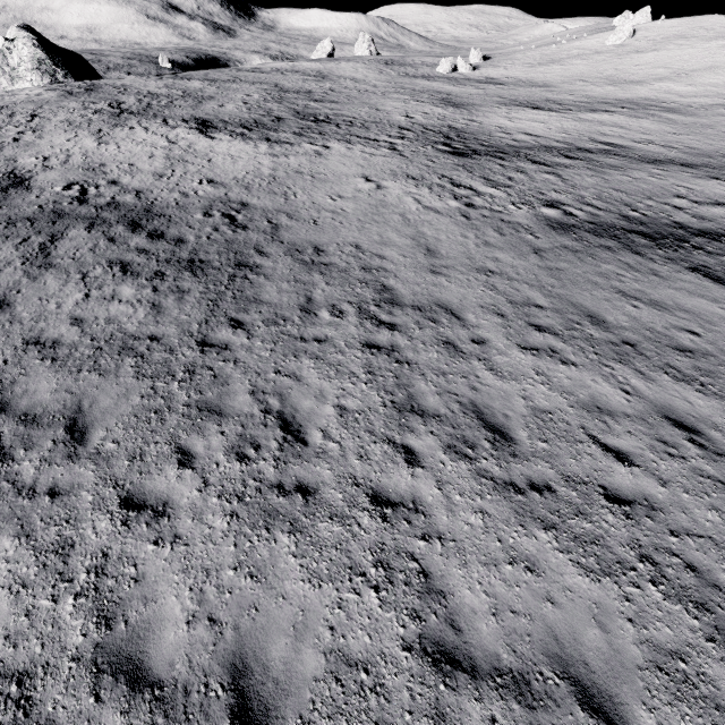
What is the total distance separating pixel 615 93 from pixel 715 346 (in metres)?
55.8

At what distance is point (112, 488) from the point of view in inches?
241

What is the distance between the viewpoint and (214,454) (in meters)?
6.69

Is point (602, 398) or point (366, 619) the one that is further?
point (602, 398)

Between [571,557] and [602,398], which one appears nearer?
[571,557]

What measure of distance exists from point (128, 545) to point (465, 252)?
12844 millimetres

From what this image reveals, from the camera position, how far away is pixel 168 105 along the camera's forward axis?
111 feet

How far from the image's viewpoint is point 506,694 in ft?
14.4

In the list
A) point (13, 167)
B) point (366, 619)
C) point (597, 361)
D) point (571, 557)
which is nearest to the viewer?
point (366, 619)

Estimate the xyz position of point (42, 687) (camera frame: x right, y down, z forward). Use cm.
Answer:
(-378, 383, 428)

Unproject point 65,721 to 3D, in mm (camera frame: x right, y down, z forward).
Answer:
(-3349, 4037, 4082)

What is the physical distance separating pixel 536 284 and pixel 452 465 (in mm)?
7885

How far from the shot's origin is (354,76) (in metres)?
58.0

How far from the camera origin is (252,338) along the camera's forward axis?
9234 millimetres

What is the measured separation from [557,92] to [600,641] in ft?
210

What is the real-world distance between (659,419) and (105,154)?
28518mm

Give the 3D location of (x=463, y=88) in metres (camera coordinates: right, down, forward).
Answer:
(14.34, -38.70, 51.28)

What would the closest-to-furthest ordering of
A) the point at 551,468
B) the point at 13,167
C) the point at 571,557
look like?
the point at 571,557
the point at 551,468
the point at 13,167

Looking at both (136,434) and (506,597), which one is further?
(136,434)

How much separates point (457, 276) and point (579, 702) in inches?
408

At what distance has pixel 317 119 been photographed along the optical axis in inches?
1271

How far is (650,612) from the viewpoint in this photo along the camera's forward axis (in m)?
5.10

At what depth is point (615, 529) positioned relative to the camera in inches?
235
